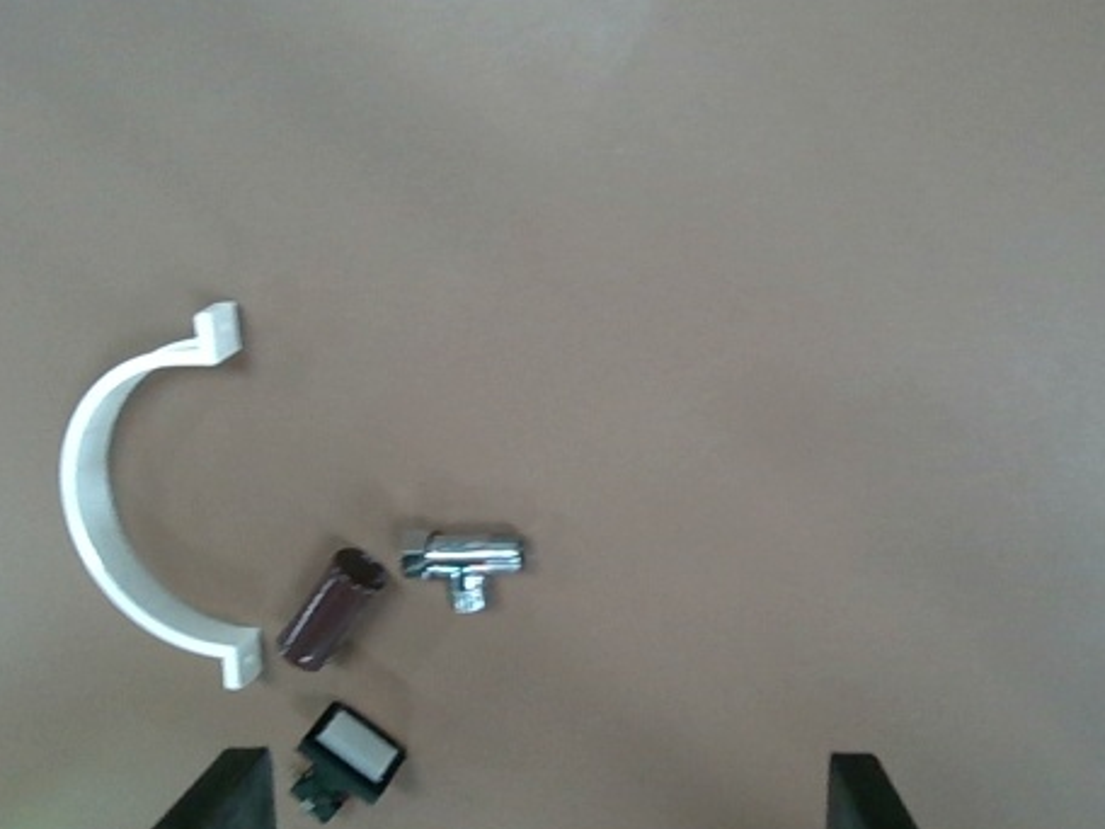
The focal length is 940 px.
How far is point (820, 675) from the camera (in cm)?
46.4
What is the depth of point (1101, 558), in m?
0.430
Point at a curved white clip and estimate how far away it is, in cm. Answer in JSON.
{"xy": [98, 529], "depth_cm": 48.9}
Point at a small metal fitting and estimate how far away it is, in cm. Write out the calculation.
Location: (459, 558)
Edges: (400, 568), (506, 574)
Apparent size = √((506 − 400)² + (574 − 568)²) = 106 px
Actual size ≈ 5.2 cm
Distance from the camera = focal length × actual size / apparent size = 940 × 5.2 / 106 = 46.1 cm
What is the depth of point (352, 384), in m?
0.460
